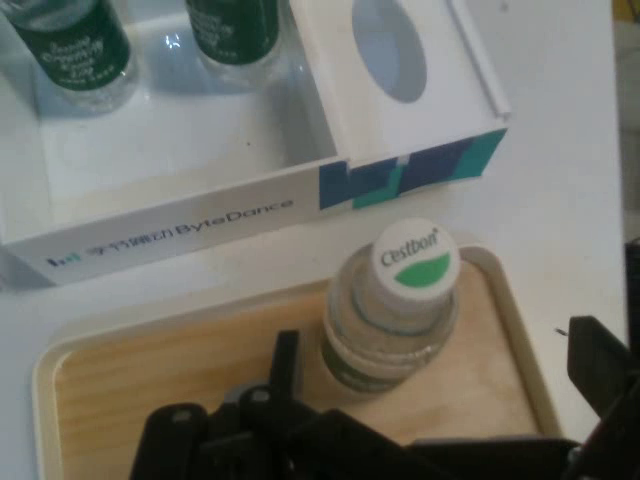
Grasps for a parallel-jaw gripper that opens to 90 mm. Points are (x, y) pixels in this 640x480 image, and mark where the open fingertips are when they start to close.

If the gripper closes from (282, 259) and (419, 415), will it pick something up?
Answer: No

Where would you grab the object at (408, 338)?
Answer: [[330, 255], [462, 340]]

